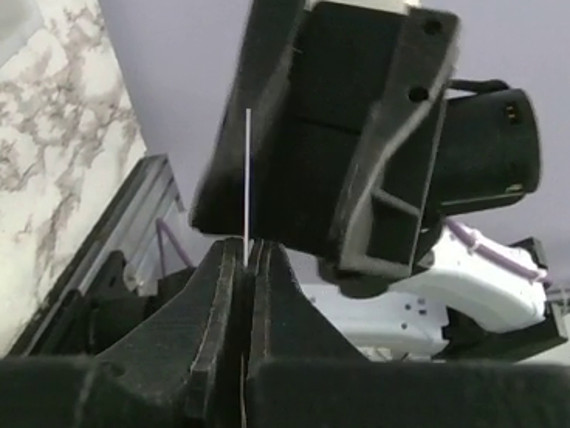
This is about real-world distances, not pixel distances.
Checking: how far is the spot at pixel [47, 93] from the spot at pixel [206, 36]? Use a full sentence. The estimated distance from the spot at pixel [206, 36] to the spot at pixel [47, 93] is 23.7 cm.
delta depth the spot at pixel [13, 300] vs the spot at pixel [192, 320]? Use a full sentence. The difference in camera distance, the spot at pixel [13, 300] minus the spot at pixel [192, 320], is 38.3 cm.
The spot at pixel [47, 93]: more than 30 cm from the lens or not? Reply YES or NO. YES
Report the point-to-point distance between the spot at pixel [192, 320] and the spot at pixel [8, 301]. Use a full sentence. The spot at pixel [192, 320] and the spot at pixel [8, 301] sit about 43.1 cm from each other.
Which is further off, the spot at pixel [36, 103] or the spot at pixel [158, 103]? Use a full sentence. Of the spot at pixel [36, 103] and the spot at pixel [158, 103], the one sitting further away is the spot at pixel [158, 103].
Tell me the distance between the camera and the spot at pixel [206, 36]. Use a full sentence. From where the picture was taken, the spot at pixel [206, 36] is about 73.2 cm away.
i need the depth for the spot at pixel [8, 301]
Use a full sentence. The spot at pixel [8, 301] appears at a camera distance of 47.2 cm.
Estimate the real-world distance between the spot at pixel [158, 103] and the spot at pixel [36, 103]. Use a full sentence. The Euclidean distance from the spot at pixel [158, 103] to the spot at pixel [36, 103] measures 25.7 cm.
